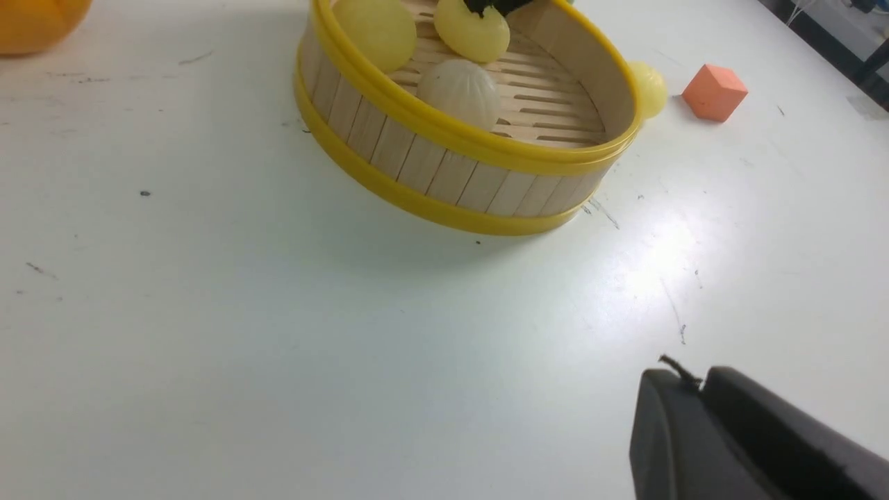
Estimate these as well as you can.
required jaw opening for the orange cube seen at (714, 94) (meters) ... 0.046
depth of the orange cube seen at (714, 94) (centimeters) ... 57.0
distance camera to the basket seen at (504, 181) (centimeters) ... 35.0
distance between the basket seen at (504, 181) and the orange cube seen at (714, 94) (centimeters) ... 32.1
